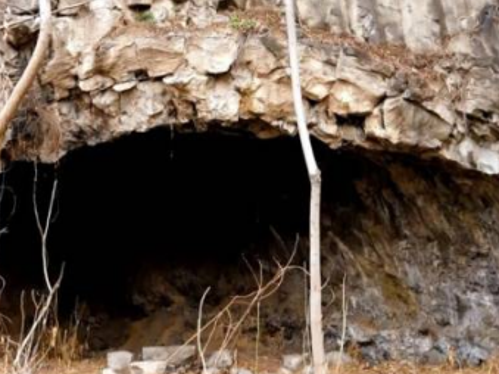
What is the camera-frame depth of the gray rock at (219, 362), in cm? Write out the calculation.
Edges: (205, 360), (233, 360)
Actual span across the view ≈ 26.6 cm
Span in pixels = 233 − 205 = 28 px
Focal length ≈ 850 px
Depth = focal length × actual span / span in pixels = 850 × 26.6 / 28 = 807.5 cm
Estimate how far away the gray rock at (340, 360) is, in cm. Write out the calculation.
Edges: (326, 359), (351, 357)
Actual span across the view ≈ 27.5 cm
Span in pixels = √((351 − 326)² + (359 − 357)²) = 25 px
Depth = focal length × actual span / span in pixels = 850 × 27.5 / 25 = 935.0 cm
